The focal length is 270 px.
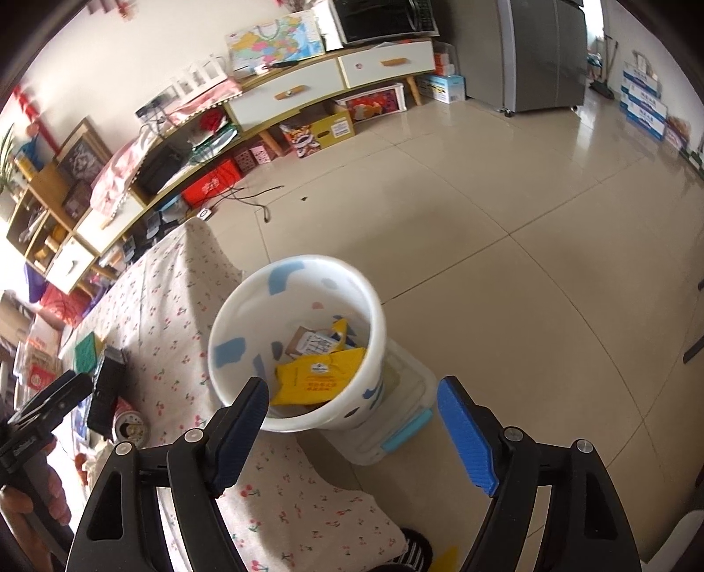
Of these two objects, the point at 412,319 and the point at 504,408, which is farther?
the point at 412,319

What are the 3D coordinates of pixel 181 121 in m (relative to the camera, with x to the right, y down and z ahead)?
(-0.658, -0.719, 0.691)

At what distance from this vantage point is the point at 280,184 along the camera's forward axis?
3.083 ft

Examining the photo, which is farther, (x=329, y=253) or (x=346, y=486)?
(x=329, y=253)

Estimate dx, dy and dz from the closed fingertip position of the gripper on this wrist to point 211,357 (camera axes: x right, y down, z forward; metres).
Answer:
(-0.150, 0.013, 0.124)

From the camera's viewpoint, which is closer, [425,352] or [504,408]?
[504,408]

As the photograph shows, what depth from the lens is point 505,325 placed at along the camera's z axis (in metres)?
0.500

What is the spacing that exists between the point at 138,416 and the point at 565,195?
1.110m

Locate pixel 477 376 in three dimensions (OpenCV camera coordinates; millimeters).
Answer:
(236, 128, 470)

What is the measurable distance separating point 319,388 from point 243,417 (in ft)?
0.808

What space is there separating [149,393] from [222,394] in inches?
4.71

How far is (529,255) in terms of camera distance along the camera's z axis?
0.557 m

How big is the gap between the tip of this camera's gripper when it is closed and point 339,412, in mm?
92

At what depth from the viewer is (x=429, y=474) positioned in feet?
1.333

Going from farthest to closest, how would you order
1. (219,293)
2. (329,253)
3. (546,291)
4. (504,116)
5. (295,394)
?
(504,116), (329,253), (546,291), (219,293), (295,394)

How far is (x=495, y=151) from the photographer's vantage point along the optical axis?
77.4cm

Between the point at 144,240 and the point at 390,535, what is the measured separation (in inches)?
53.79

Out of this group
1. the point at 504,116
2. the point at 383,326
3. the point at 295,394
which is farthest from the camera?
the point at 504,116

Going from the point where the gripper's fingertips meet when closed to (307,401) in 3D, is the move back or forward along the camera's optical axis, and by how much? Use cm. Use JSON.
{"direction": "forward", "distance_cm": 18.3}

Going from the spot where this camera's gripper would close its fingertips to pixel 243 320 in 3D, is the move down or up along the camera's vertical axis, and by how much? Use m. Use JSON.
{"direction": "up", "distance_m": 0.023}

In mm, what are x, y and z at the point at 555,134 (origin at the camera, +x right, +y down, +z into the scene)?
(918, -799, 780)

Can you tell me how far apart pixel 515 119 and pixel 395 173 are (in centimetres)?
77.7

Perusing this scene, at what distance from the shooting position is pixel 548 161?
703 mm

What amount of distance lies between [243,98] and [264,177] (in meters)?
0.365

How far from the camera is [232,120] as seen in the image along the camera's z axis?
2.684ft

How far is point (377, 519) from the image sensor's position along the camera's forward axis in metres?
0.275

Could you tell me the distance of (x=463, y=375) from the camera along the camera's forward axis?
47.9 cm
